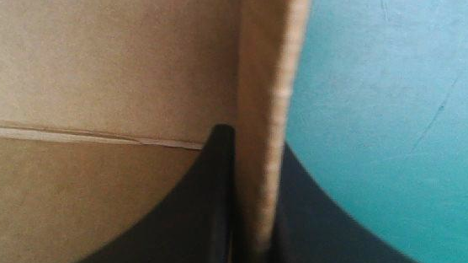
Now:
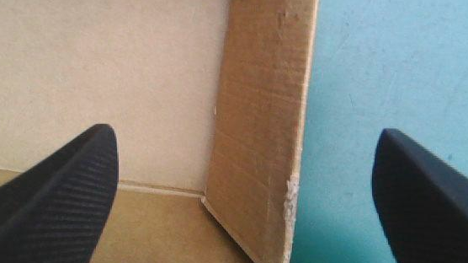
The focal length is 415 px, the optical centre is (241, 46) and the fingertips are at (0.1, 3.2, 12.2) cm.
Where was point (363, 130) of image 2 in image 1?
[395, 51]
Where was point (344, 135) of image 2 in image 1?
[365, 59]
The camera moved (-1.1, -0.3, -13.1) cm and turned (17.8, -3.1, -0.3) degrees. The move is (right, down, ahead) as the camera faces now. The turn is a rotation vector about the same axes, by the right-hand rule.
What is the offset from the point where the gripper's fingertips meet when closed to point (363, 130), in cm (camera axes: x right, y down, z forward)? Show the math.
In image 1: (395, 51)
Lens distortion: small
With the camera's turn undone = (395, 51) rotated by (-17.8, 3.1, 0.3) degrees = (430, 187)
Shift in x = 430 - 363 = 67 px
Pixels from centre = 430 - 241 = 189 px
Depth = (focal length * move right - pixels from centre * move ahead) / shift = (415 * (-1.1) - 189 * (-13.1)) / 67 = (-456.5 - (-2475.9)) / 67 = 2019.4 / 67 = 30.1 cm
Right of the camera = (x - centre x) * depth / focal length = (363 - 241) * 30.1 / 415 = 8.8 cm
Down from the camera = (y - centre y) * depth / focal length = (130 - 46) * 30.1 / 415 = 6.1 cm
From the fingertips = (right, down, depth) - fingertips = (8.8, 6.1, 30.1) - (0.1, 3.2, 12.2) = (8.7, 2.9, 17.9) cm
Between the fingers? no
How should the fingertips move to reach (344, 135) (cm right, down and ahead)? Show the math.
In image 1: (365, 59)
Lens distortion: small
With the camera's turn undone = (365, 59) rotated by (-17.8, 3.1, 0.3) degrees = (398, 196)
Shift in y = 196 - 135 = 61 px
Pixels from centre = 196 - 46 = 150 px
Depth = (focal length * move down - pixels from centre * move ahead) / shift = (415 * (-0.3) - 150 * (-13.1)) / 61 = (-124.5 - (-1965)) / 61 = 1840.5 / 61 = 30.2 cm
Right of the camera = (x - centre x) * depth / focal length = (344 - 241) * 30.2 / 415 = 7.5 cm
Down from the camera = (y - centre y) * depth / focal length = (135 - 46) * 30.2 / 415 = 6.5 cm
From the fingertips = (right, down, depth) - fingertips = (7.5, 6.5, 30.2) - (0.1, 3.2, 12.2) = (7.4, 3.3, 18.0) cm
Between the fingers? no
